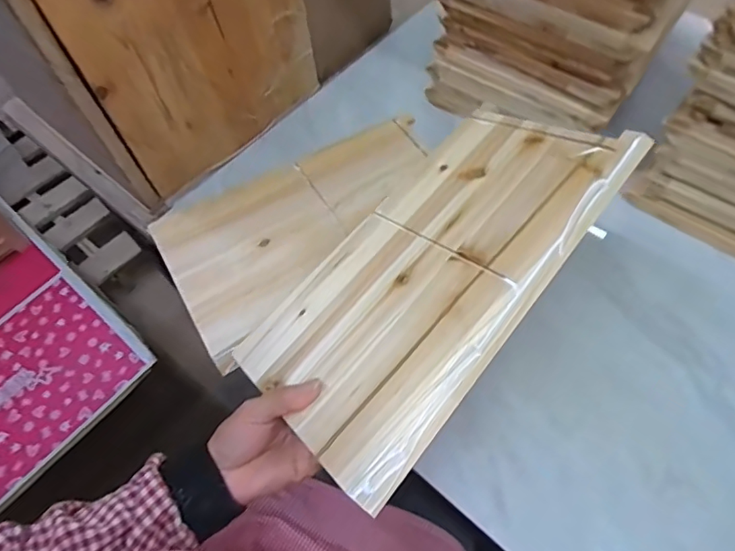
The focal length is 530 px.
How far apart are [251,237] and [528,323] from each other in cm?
33.6

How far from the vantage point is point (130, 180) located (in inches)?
26.18

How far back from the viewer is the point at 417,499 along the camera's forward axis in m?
0.700

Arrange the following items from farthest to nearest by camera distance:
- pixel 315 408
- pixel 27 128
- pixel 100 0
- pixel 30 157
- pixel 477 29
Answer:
pixel 30 157 → pixel 27 128 → pixel 477 29 → pixel 100 0 → pixel 315 408

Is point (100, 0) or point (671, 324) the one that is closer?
point (100, 0)

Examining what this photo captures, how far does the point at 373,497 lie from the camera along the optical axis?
37.5cm

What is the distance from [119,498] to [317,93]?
0.581 m

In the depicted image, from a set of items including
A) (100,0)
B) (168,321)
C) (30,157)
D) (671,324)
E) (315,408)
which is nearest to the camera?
(315,408)

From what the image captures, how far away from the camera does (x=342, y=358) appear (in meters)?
0.451

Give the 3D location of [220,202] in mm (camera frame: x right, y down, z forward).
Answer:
(-186, -93, 668)

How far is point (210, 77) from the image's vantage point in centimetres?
63.1

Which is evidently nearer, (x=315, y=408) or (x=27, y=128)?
(x=315, y=408)

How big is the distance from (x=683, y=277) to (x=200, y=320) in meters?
0.540

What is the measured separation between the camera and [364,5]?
2.632 ft

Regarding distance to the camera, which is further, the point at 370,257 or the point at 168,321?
the point at 168,321

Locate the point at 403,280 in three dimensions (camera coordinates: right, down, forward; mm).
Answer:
(32, 4, 469)

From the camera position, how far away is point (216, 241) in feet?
2.092

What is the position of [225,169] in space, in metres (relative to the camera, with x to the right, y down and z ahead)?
(-0.197, -0.147, 0.731)

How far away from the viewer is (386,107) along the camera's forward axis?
793 millimetres

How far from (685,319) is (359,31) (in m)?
0.617

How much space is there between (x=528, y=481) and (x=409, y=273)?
0.750 ft

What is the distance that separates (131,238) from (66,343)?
1.795 feet

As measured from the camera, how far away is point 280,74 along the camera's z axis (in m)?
0.709
